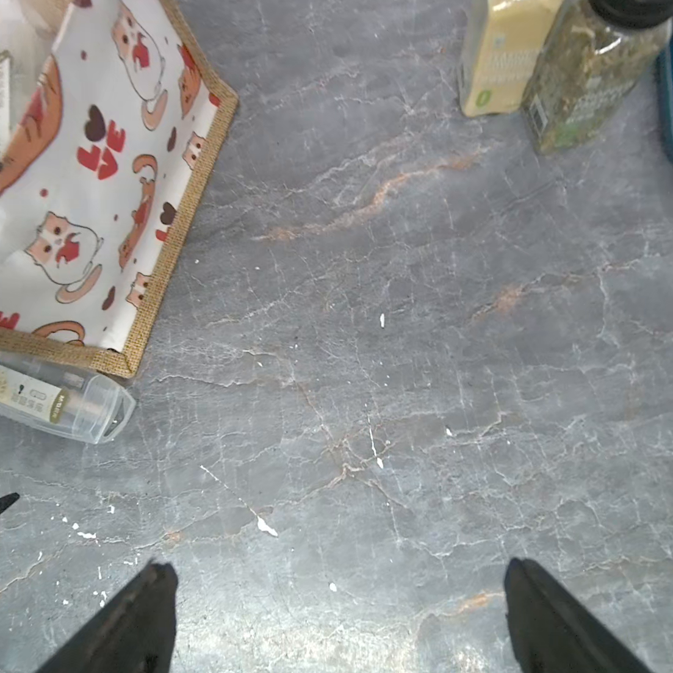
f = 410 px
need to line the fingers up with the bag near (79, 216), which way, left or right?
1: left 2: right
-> 1
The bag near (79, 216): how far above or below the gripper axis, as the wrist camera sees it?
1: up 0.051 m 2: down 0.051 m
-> 1
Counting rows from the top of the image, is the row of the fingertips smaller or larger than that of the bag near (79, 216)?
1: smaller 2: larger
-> 2
